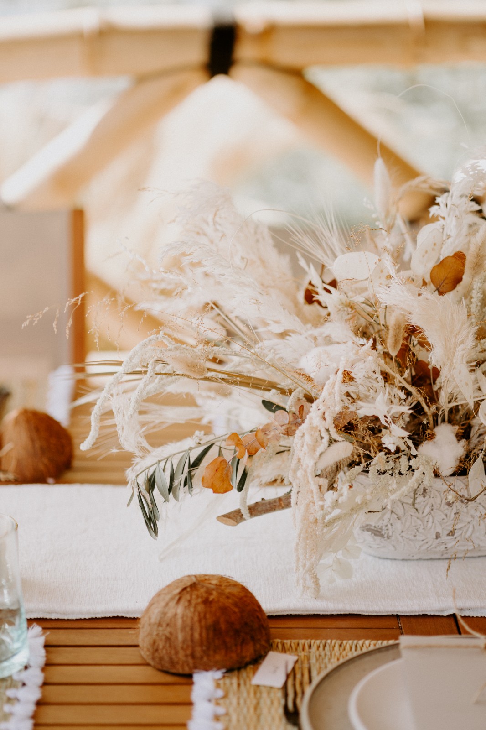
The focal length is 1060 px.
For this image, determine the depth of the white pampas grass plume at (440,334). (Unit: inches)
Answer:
It's about 37 in away.
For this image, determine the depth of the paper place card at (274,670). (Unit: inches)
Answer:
It's about 35 in away.
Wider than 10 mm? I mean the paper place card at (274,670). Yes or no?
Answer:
Yes
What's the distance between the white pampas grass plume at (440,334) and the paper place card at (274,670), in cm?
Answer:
Straight line: 32 cm.
